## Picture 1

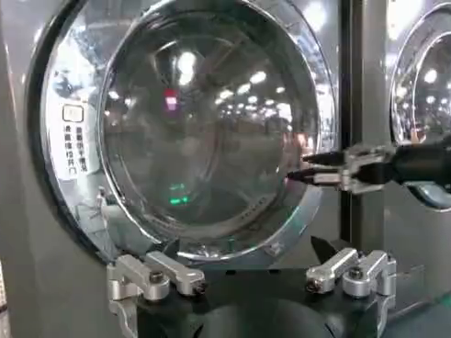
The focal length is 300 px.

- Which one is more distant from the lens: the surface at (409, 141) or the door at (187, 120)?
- the surface at (409, 141)
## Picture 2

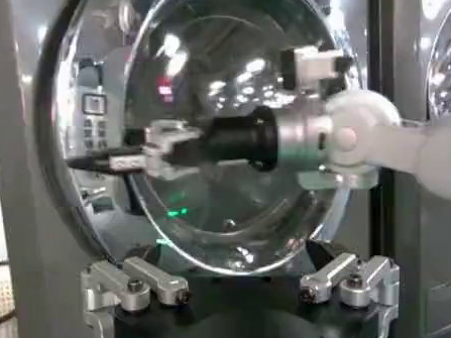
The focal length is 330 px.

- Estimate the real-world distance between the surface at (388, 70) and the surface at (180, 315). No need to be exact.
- 27 in
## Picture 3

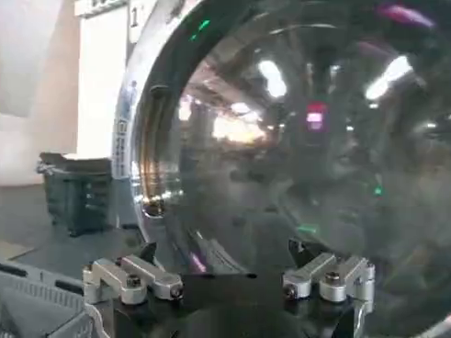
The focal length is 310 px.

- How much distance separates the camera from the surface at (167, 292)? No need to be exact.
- 5 in
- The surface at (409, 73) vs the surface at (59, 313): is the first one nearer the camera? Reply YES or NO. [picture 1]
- NO
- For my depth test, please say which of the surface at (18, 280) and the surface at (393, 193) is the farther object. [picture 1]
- the surface at (393, 193)
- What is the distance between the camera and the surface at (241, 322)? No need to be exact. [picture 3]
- 5 in
